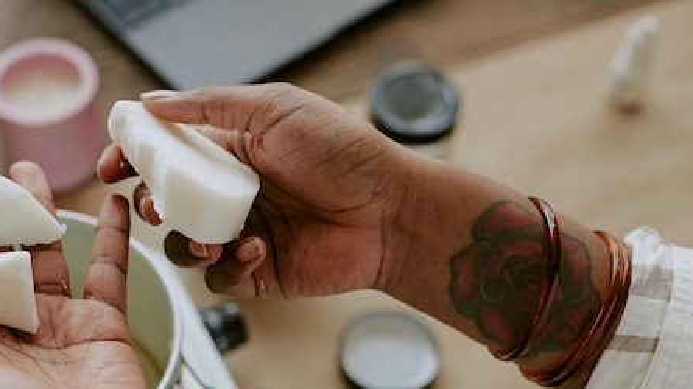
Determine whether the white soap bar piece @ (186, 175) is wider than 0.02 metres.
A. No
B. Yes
B
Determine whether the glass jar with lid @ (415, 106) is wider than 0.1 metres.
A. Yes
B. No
B
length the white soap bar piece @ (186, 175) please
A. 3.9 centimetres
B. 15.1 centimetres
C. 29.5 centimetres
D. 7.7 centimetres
D
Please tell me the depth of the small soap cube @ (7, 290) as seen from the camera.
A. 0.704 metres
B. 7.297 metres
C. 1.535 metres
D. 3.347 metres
A
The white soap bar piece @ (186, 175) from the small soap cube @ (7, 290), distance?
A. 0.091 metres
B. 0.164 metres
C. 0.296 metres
A
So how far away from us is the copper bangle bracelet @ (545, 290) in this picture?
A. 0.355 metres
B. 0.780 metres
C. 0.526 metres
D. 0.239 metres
B
